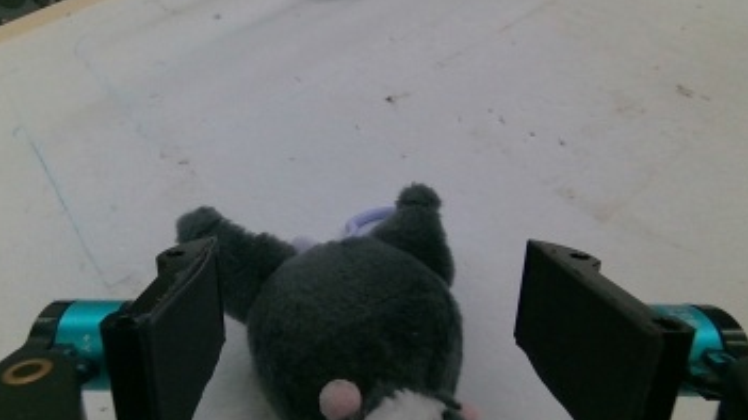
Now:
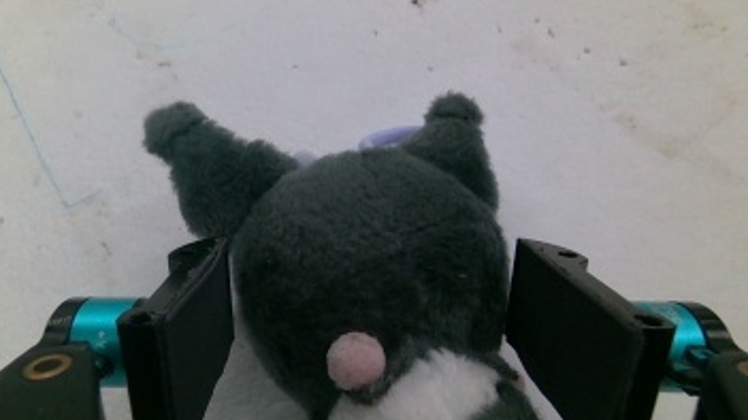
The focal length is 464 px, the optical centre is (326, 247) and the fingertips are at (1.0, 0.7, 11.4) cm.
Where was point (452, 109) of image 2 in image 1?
[415, 198]
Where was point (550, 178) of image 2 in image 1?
[505, 244]
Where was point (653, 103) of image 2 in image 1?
[587, 176]
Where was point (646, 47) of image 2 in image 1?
[580, 129]
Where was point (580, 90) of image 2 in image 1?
[527, 168]
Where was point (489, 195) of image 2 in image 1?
[445, 265]
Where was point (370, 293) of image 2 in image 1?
[349, 350]
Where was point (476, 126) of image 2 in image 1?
[435, 210]
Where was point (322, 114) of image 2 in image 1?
[315, 199]
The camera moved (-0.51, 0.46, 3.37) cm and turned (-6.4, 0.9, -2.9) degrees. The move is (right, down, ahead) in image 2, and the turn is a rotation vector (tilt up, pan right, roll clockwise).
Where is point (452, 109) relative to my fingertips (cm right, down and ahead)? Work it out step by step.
Match in image 1: (415, 198)
Lens distortion: small
Without the rotation = (415, 198) rotated by (6.4, -0.9, 2.9) degrees = (413, 149)
Parallax in y = 149 − 109 = 40 px
Pixels from centre = 149 − 247 = -98 px
Depth = (focal length × move down − pixels from centre × move ahead) ÷ parallax = (464 × 0.46 − (-98) × 3.37) ÷ 40 = (213.44 − (-330.26)) ÷ 40 = 543.7 ÷ 40 = 13.6 cm
Right of the camera = (x − centre x) × depth ÷ focal length = (452 − 326) × 13.6 ÷ 464 = 3.7 cm
Down from the camera = (y − centre y) × depth ÷ focal length = (109 − 247) × 13.6 ÷ 464 = -4.0 cm
From the fingertips = (right, down, depth) − fingertips = (3.7, -4.0, 13.6) − (1.0, 0.7, 11.4) = (2.7, -4.7, 2.2) cm
Between the fingers? no
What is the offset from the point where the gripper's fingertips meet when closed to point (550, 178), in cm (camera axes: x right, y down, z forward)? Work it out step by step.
Match in image 1: (505, 244)
Lens distortion: small
Without the rotation = (505, 244) rotated by (6.4, -0.9, 2.9) degrees = (499, 201)
Parallax in x = 499 − 550 = -51 px
Pixels from centre = 499 − 326 = 173 px
Depth = (focal length × move right − pixels from centre × move ahead) ÷ parallax = (464 × (-0.51) − 173 × 3.37) ÷ (-51) = (-236.64 − 583.01) ÷ (-51) = -819.65 ÷ (-51) = 16.1 cm
Right of the camera = (x − centre x) × depth ÷ focal length = (550 − 326) × 16.1 ÷ 464 = 7.8 cm
Down from the camera = (y − centre y) × depth ÷ focal length = (178 − 247) × 16.1 ÷ 464 = -2.4 cm
From the fingertips = (right, down, depth) − fingertips = (7.8, -2.4, 16.1) − (1.0, 0.7, 11.4) = (6.8, -3.1, 4.7) cm
Between the fingers? no
